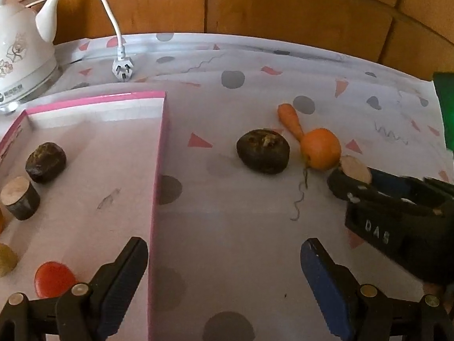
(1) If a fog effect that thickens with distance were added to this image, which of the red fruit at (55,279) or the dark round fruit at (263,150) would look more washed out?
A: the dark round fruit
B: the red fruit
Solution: A
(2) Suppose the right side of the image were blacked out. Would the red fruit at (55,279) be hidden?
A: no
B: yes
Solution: A
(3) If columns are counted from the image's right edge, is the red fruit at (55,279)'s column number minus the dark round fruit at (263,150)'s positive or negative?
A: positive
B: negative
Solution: A
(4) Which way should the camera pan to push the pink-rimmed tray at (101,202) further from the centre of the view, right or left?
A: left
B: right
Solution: B
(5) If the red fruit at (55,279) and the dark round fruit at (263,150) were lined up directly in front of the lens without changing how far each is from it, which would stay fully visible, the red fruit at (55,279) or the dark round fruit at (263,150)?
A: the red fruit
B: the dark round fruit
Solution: A
